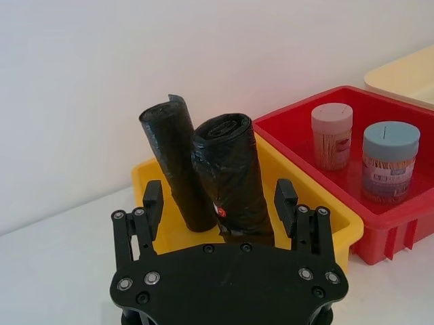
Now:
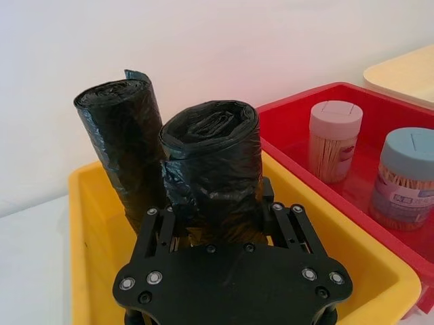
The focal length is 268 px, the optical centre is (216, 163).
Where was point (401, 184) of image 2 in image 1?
[376, 166]
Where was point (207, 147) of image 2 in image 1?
[217, 141]
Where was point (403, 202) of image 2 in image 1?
[380, 180]
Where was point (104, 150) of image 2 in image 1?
[157, 148]
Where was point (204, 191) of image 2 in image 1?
[217, 166]
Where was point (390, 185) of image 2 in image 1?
[370, 167]
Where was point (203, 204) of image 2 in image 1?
[217, 174]
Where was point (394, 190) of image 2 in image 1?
[373, 171]
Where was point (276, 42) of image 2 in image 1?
[285, 58]
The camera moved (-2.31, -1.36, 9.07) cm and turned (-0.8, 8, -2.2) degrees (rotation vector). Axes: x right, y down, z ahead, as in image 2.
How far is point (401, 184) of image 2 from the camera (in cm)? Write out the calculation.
Same point in image 1: (376, 166)
Lens distortion: small
Without the rotation = (376, 166) rotated by (0.8, -8, 2.2) degrees = (329, 167)
Parallax in x = 329 − 401 = -72 px
Pixels from centre = 329 − 216 = 113 px
Depth = (focal length × move right − pixels from centre × move ahead) / parallax = (268 × (-2.31) − 113 × 9.07) / (-72) = (-619.08 − 1024.91) / (-72) = -1643.99 / (-72) = 22.8 cm
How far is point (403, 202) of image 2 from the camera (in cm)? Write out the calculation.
Same point in image 1: (380, 180)
Lens distortion: small
Without the rotation = (380, 180) rotated by (0.8, -8, 2.2) degrees = (332, 180)
Parallax in x = 332 − 403 = -71 px
Pixels from centre = 332 − 216 = 116 px
Depth = (focal length × move right − pixels from centre × move ahead) / parallax = (268 × (-2.31) − 116 × 9.07) / (-71) = (-619.08 − 1052.12) / (-71) = -1671.2 / (-71) = 23.5 cm
